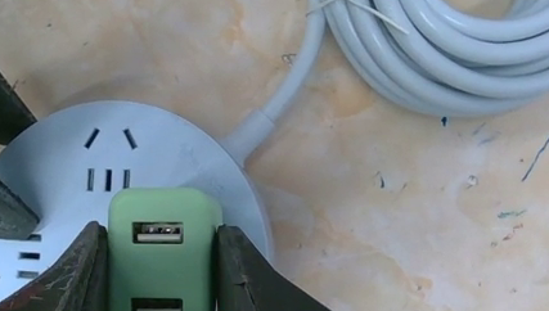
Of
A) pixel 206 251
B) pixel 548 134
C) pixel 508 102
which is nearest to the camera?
pixel 206 251

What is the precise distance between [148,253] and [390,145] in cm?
13.5

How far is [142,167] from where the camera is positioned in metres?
0.182

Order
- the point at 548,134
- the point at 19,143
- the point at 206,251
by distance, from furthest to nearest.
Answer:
the point at 548,134, the point at 19,143, the point at 206,251

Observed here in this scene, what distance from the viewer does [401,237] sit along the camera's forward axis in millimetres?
226

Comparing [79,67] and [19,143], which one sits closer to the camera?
[19,143]

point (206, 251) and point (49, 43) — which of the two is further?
point (49, 43)

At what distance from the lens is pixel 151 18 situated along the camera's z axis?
217 mm

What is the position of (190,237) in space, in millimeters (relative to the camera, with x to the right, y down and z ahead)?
(-20, 19, 130)

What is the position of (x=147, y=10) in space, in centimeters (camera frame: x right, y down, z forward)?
(-5.1, -5.8, 21.7)

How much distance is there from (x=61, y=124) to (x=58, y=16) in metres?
0.056

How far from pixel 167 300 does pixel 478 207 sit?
0.154 m

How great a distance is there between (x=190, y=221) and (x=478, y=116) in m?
0.145

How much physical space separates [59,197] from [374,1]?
128 millimetres

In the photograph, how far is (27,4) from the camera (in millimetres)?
211

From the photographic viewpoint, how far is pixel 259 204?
182mm

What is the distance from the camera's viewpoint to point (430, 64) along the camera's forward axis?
0.653ft

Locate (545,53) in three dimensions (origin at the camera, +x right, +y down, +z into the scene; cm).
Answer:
(8.9, -3.4, 20.0)

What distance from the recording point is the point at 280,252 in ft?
0.722

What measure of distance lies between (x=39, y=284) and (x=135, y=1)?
0.153 metres

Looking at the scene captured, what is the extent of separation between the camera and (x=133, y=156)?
18.3 cm

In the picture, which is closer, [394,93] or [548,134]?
[394,93]

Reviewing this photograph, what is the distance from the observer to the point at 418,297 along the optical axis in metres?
0.226
